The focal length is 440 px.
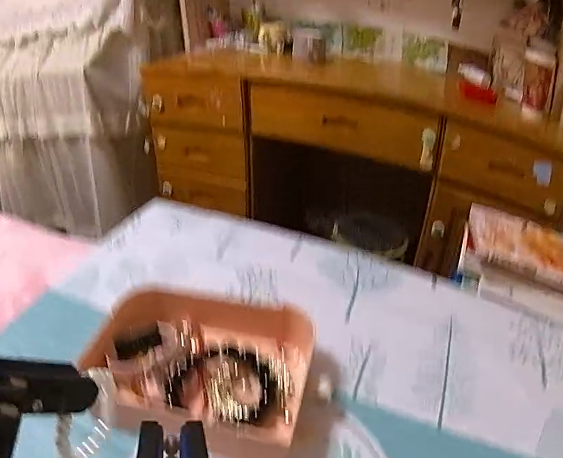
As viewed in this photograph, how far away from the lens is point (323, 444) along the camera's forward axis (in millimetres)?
302

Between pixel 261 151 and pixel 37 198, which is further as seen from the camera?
pixel 37 198

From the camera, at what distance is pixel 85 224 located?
1469mm

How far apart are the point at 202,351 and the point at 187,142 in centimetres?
99.2

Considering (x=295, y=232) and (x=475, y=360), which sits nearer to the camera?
(x=475, y=360)

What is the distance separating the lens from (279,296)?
446mm

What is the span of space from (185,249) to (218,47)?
108.4 cm

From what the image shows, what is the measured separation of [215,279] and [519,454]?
0.353 meters

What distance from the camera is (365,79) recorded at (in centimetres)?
107.2

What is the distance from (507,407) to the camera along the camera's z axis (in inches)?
13.33

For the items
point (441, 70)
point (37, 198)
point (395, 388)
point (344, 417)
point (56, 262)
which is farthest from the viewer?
point (37, 198)

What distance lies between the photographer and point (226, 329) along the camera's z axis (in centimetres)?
38.9

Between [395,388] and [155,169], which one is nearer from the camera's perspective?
[395,388]

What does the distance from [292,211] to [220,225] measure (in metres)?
0.920

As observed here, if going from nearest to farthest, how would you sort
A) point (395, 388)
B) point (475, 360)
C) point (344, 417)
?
point (344, 417)
point (395, 388)
point (475, 360)

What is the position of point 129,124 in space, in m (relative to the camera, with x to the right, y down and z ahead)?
(-0.465, -0.349, 1.316)

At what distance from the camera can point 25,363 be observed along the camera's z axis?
15.6 cm

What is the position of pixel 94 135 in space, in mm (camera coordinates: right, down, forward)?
(-556, -308, 1239)

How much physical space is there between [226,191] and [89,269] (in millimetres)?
835

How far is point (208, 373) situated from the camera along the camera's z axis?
0.339 m

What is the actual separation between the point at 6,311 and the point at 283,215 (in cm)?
98.1

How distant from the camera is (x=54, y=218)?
1.548m

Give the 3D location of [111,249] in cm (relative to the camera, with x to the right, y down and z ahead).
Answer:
(-20.7, 2.2, 50.6)
